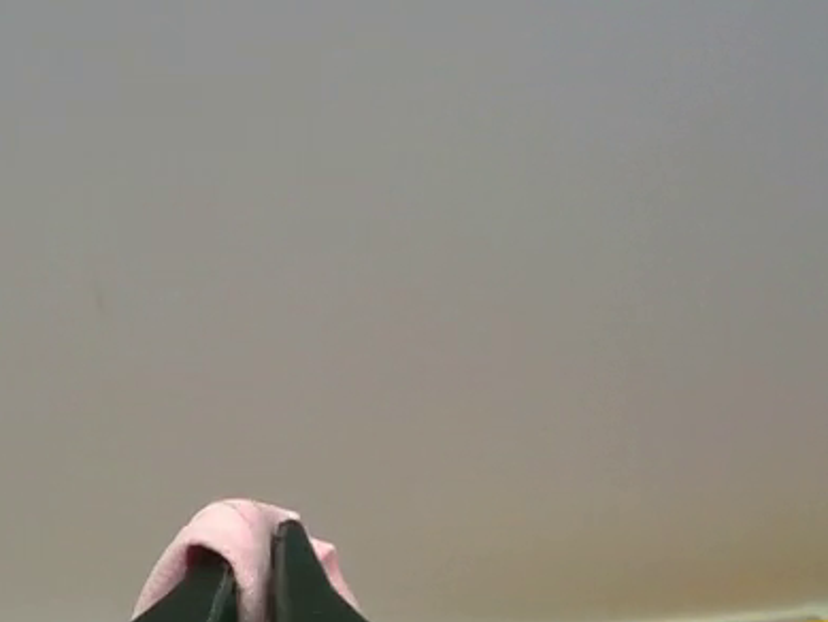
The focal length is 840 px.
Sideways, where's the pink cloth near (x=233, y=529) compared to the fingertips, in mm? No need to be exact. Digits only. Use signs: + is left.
4

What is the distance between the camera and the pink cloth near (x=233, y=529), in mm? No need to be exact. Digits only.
133

